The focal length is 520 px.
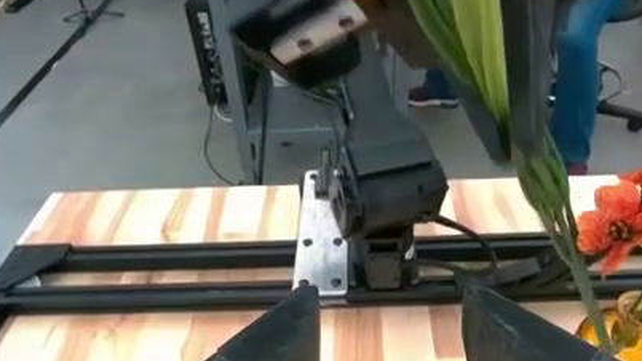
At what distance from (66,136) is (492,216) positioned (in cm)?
237.1

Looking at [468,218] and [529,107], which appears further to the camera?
[468,218]

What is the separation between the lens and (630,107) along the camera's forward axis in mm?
2359

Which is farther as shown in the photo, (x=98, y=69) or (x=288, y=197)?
(x=98, y=69)

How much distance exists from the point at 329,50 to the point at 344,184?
0.190m

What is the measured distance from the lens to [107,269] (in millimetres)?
526

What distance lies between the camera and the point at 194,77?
287.1 centimetres

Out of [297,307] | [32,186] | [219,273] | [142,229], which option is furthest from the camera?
[32,186]

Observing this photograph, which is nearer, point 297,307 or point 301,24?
point 297,307

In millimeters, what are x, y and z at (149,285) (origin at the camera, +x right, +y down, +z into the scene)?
(-165, 101, 497)

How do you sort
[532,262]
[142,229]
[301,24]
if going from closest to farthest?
[301,24] → [532,262] → [142,229]

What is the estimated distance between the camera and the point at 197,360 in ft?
1.448

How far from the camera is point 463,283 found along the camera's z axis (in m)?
0.461

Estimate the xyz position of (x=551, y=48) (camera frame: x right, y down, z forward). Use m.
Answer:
(0.075, -0.043, 0.168)

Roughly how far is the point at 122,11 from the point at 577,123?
311.4cm

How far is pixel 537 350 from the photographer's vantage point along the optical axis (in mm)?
72

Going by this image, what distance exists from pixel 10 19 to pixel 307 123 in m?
2.920

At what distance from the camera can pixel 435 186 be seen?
0.401 meters

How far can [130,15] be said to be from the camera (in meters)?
3.672

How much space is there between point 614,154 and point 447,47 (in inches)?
89.02

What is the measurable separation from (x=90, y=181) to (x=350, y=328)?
6.496ft

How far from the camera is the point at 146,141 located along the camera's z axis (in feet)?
7.823

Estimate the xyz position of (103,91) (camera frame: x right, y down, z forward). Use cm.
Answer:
(-114.0, -45.8, 280.4)
